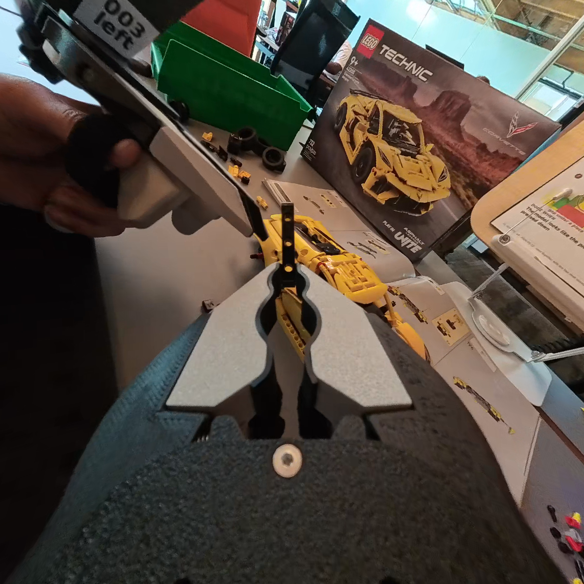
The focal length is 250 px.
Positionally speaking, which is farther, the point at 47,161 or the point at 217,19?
the point at 217,19

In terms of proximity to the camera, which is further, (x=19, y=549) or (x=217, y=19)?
(x=217, y=19)

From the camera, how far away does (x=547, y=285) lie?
1.020 feet

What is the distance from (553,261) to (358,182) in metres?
0.349

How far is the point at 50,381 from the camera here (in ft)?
0.432

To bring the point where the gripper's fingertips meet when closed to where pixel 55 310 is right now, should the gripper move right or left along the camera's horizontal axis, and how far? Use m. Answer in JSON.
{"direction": "left", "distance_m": 0.148}

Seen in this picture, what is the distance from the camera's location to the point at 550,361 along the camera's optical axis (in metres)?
1.531

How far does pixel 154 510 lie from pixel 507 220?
0.477m

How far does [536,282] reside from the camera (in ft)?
1.076

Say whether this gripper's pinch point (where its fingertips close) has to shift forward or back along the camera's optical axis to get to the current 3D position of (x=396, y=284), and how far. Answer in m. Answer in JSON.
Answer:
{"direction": "forward", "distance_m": 0.220}

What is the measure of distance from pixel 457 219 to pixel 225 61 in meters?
0.622

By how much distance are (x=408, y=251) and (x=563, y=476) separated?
371mm

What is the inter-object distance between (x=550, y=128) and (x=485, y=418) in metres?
0.397

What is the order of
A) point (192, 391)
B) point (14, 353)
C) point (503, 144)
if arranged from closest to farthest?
point (192, 391) → point (14, 353) → point (503, 144)

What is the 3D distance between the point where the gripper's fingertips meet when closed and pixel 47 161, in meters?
0.166

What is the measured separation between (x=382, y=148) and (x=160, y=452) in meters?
0.572

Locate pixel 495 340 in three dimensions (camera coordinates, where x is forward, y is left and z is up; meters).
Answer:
(0.420, -0.348, -0.083)

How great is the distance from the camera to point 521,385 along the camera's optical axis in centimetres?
37.4

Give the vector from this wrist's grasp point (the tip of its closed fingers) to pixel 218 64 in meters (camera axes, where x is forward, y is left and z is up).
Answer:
(0.263, 0.123, 0.371)

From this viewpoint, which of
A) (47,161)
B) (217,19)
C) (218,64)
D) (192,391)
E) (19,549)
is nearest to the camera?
(192,391)

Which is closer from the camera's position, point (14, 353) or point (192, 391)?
point (192, 391)

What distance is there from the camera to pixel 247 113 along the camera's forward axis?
0.497m

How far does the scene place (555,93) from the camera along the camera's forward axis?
2.873 metres

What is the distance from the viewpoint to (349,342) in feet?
0.271

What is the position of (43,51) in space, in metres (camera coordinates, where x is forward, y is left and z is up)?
(0.148, 0.150, 0.145)

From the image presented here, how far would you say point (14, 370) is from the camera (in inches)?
4.98

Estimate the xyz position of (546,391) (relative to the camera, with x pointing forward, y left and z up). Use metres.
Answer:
(0.394, -0.409, -0.161)
